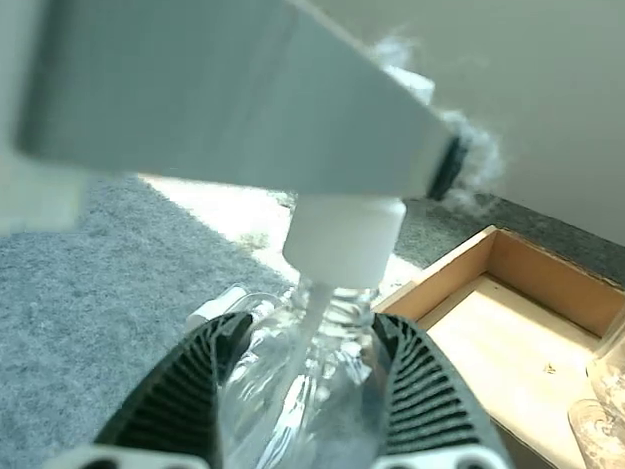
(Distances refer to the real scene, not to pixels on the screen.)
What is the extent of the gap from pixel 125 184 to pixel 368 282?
0.354 m

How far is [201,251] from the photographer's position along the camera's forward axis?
33.6 cm

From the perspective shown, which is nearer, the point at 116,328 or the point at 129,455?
the point at 129,455

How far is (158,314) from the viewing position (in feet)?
0.921

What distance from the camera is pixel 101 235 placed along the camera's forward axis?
34.0cm

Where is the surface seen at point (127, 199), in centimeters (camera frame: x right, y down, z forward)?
(-15.5, -2.9, 38.3)

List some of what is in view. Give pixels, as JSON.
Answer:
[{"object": "clear bottle", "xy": [299, 414]}]

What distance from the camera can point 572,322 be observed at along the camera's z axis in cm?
31.3

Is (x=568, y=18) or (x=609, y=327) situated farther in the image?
(x=568, y=18)

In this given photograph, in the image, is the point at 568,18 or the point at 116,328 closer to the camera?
the point at 116,328

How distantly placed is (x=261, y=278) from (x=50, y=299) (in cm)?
13.0

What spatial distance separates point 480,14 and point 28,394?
0.438 metres

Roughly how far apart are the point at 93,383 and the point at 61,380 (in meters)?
0.016

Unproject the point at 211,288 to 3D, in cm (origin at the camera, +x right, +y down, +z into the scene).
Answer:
(-6.8, 3.6, 30.5)

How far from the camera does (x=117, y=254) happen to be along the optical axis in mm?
324

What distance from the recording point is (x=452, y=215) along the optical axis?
423mm

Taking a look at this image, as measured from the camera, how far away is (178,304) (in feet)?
0.948

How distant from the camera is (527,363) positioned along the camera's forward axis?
0.910 feet
